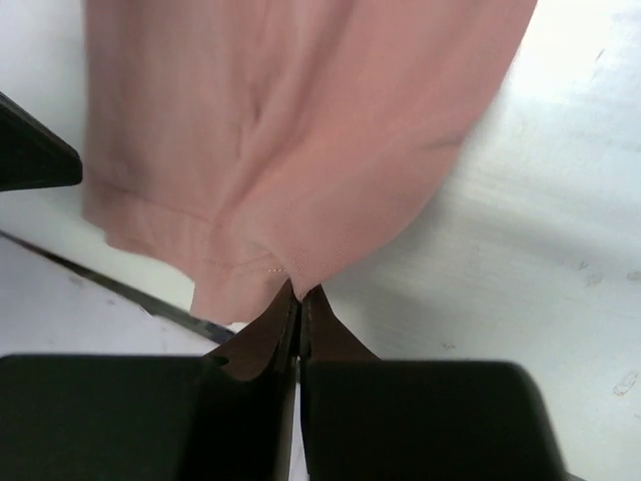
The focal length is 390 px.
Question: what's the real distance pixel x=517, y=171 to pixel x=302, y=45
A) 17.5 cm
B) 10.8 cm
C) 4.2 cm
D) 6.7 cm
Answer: B) 10.8 cm

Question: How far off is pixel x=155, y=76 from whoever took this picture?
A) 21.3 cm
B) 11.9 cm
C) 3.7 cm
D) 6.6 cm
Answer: A) 21.3 cm

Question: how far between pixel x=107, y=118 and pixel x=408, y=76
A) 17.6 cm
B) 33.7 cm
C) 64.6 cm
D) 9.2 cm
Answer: A) 17.6 cm

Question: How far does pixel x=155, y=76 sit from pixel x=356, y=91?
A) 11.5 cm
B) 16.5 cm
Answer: A) 11.5 cm

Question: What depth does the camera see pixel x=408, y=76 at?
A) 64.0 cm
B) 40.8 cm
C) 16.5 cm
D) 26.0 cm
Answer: C) 16.5 cm

